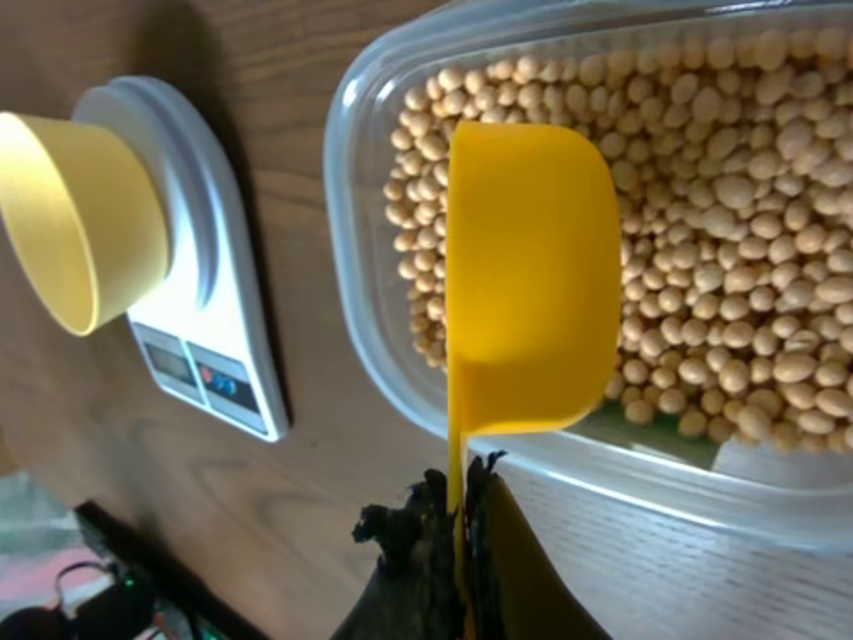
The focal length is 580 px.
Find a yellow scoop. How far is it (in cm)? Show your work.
Location: (532, 278)
Opposite edges: (446, 315), (619, 315)
Span in the image = 619 - 446 = 173 px
True span ≈ 3.2 cm
Depth = focal length · true span / span in the image = 580 · 3.2 / 173 = 10.7 cm
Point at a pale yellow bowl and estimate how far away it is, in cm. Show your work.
Location: (79, 203)
Opposite edges: (33, 118), (128, 307)
Span in the image = √((128 - 33)² + (307 - 118)²) = 212 px
True span ≈ 9.9 cm
Depth = focal length · true span / span in the image = 580 · 9.9 / 212 = 27.1 cm
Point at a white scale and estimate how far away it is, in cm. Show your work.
Location: (196, 320)
Opposite edges: (134, 77), (229, 421)
Span in the image = √((229 - 134)² + (421 - 77)²) = 357 px
True span ≈ 21.7 cm
Depth = focal length · true span / span in the image = 580 · 21.7 / 357 = 35.3 cm
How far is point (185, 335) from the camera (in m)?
0.375
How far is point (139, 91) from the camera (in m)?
0.307
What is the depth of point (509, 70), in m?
0.146
